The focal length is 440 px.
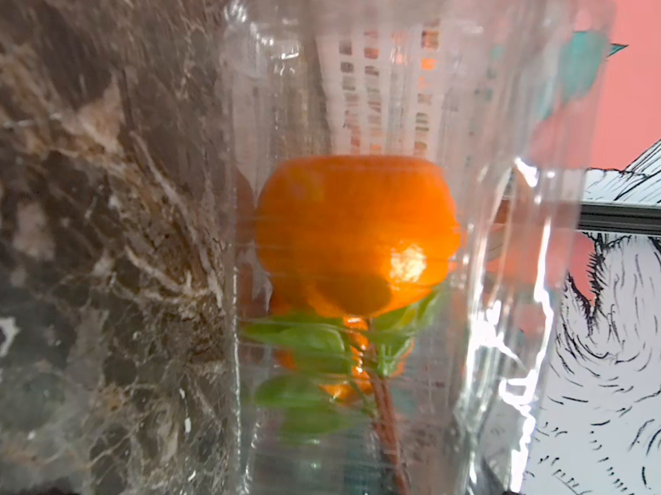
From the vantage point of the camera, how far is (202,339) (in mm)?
142

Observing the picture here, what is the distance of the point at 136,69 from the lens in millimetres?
99

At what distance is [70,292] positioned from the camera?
0.083 m

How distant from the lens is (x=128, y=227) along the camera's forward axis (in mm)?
100

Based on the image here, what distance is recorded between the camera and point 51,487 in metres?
0.081

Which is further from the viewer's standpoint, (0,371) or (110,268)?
(110,268)

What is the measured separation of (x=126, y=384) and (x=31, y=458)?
28 millimetres

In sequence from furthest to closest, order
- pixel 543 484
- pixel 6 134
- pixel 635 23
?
pixel 543 484
pixel 635 23
pixel 6 134

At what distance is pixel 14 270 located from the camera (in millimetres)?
70

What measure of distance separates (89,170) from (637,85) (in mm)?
646

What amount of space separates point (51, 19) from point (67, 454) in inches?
3.10

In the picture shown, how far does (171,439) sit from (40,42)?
10.3 cm

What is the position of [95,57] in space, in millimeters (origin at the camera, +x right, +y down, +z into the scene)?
(-48, -36, 85)

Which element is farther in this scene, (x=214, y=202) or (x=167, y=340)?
(x=214, y=202)

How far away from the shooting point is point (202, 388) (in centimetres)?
14.4

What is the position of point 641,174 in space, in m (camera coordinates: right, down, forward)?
(0.442, -0.096, 0.689)

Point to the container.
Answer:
[382, 89]

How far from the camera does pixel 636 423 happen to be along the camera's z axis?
0.646 m
